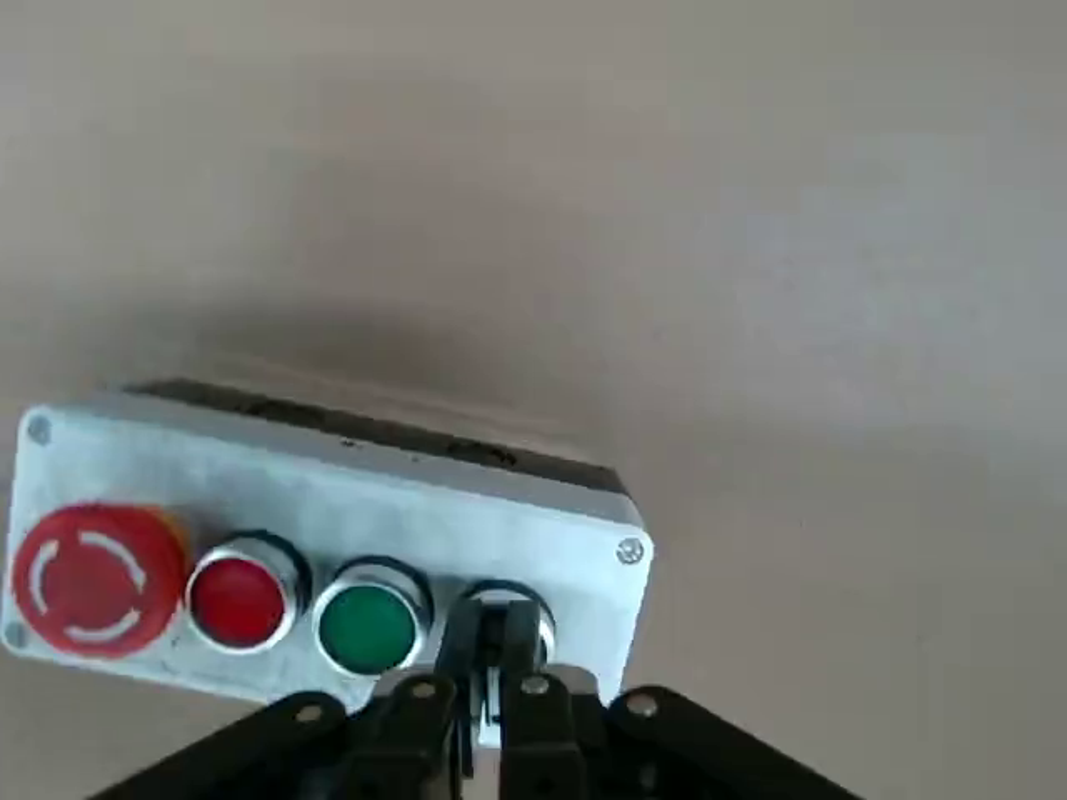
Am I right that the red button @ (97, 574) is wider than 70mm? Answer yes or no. No
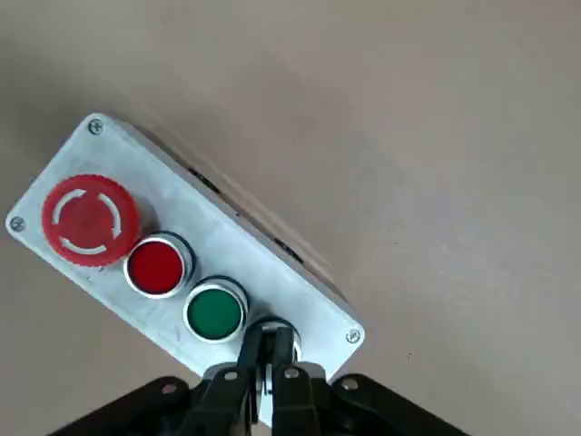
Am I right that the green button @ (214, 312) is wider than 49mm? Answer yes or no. No
